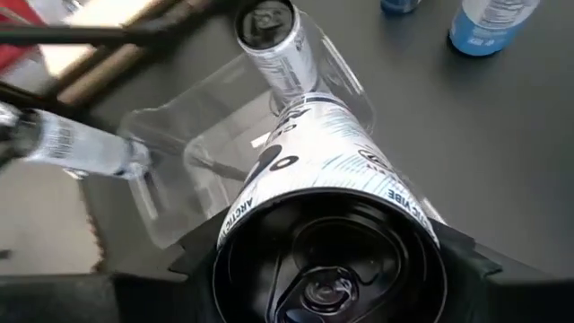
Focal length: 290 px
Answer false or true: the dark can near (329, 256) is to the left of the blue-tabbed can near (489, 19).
True
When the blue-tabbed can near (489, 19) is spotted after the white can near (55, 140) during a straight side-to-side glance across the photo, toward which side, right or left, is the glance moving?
Right
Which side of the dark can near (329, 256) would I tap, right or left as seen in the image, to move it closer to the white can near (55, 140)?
Right
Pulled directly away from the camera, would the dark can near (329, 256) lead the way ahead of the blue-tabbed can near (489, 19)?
No
